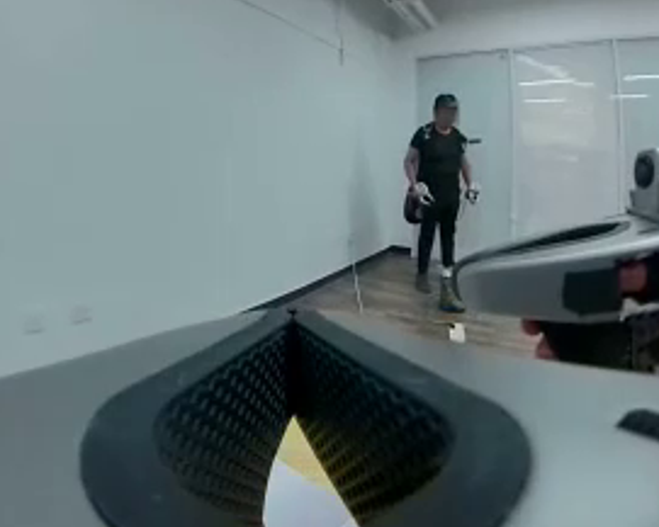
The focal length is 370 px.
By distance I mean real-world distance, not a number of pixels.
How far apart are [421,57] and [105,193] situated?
382.6 centimetres

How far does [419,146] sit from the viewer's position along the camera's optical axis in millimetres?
3040

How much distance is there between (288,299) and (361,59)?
2399mm

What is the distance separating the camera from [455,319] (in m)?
2.787

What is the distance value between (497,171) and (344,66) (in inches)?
79.24

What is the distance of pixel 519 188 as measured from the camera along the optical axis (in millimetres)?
3695

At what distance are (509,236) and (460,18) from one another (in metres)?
2.531

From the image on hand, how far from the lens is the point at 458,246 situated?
416.9cm

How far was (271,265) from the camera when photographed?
267.6cm

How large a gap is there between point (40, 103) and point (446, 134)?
9.546 ft

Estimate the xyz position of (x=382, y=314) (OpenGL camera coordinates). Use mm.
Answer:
(392, -381, -2827)

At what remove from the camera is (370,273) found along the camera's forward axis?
12.285 feet

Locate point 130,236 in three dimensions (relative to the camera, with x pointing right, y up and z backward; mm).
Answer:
(-972, 88, -1676)

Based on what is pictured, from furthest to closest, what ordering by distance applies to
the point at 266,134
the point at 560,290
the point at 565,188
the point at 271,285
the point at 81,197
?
1. the point at 565,188
2. the point at 271,285
3. the point at 266,134
4. the point at 81,197
5. the point at 560,290

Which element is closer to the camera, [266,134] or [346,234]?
[266,134]

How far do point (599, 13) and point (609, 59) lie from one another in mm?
508

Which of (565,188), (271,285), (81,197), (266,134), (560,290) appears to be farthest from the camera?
(565,188)

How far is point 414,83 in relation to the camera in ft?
13.040

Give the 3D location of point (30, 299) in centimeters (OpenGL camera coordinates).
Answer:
(-123.8, -23.9, -132.4)

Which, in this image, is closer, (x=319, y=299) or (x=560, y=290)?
(x=560, y=290)

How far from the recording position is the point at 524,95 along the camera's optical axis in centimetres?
341.6

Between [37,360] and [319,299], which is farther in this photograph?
[319,299]

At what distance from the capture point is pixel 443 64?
3740mm
